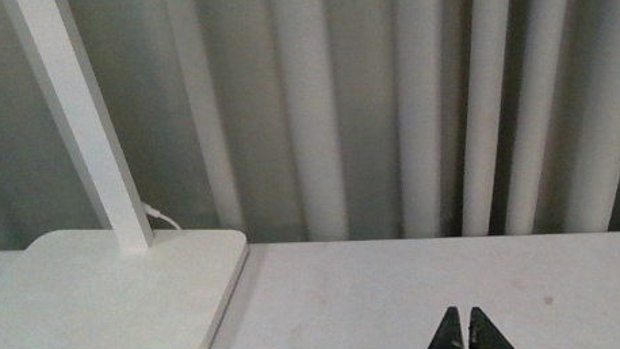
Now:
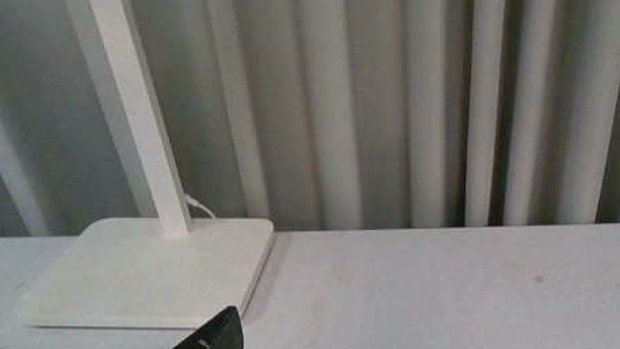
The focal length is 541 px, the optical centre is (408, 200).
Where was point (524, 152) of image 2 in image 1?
[531, 153]
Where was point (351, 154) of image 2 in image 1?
[334, 157]
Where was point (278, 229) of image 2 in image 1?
[251, 241]
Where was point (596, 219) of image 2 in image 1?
[610, 227]
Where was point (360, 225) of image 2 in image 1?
[346, 232]
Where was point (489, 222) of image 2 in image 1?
[490, 230]
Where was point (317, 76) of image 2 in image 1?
[293, 68]
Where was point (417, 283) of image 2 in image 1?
[410, 306]
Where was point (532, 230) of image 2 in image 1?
[539, 240]
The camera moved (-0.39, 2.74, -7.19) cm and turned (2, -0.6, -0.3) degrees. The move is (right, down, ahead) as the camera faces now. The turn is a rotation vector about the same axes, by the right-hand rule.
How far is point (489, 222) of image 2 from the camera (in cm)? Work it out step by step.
Match in image 1: (490, 230)
Lens distortion: small
Without the rotation = (490, 230) rotated by (-2, 0.6, 0.3) degrees = (496, 249)
Parallax in y = 249 − 222 = 27 px
Pixels from centre = 249 − 200 = 49 px
Depth = (focal length × move down − pixels from centre × move ahead) ÷ parallax = (541 × 2.74 − 49 × (-7.19)) ÷ 27 = (1482.34 − (-352.31)) ÷ 27 = 1834.65 ÷ 27 = 68.0 cm
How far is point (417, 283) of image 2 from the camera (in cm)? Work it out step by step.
Match in image 1: (410, 306)
Lens distortion: small
Without the rotation = (410, 306) rotated by (-2, 0.6, 0.3) degrees = (415, 326)
Parallax in y = 326 − 283 = 43 px
Pixels from centre = 326 − 200 = 126 px
Depth = (focal length × move down − pixels from centre × move ahead) ÷ parallax = (541 × 2.74 − 126 × (-7.19)) ÷ 43 = (1482.34 − (-905.94)) ÷ 43 = 2388.28 ÷ 43 = 55.5 cm
